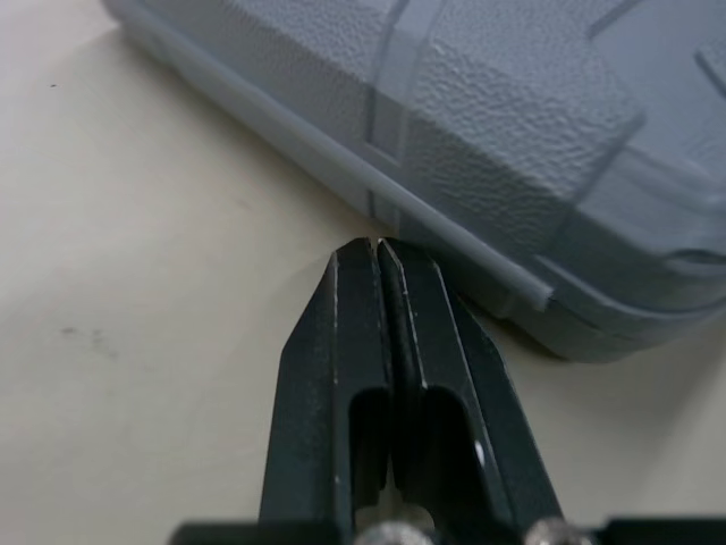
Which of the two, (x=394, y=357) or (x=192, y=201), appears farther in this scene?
(x=192, y=201)

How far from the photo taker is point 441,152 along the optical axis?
2.53 inches

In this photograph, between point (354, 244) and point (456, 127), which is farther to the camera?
point (354, 244)

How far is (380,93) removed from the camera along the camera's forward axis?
6.7 centimetres

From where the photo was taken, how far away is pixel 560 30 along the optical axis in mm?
64

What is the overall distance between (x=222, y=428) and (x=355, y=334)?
0.123ft

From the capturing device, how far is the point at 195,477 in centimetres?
7.7

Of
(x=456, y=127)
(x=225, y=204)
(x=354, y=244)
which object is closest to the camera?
(x=456, y=127)

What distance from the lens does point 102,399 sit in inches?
3.35

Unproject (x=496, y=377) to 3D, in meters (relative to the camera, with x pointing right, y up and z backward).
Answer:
(0.018, -0.014, -0.060)

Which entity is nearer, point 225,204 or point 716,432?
point 716,432

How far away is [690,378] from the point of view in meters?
0.081

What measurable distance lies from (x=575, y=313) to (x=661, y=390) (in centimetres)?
3.1

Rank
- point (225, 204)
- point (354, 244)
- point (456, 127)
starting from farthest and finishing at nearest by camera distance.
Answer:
point (225, 204) > point (354, 244) > point (456, 127)

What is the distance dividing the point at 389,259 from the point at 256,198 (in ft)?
0.142

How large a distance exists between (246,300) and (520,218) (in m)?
0.056

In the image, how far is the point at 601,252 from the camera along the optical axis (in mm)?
58

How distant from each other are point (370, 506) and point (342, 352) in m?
0.026

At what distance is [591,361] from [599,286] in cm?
2.5

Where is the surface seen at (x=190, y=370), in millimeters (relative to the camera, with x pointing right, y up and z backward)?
(-34, -19, -87)

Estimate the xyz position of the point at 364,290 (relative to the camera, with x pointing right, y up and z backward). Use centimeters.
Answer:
(0.0, -0.3, -6.9)

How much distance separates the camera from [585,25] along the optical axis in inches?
2.52

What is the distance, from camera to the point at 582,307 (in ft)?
0.212
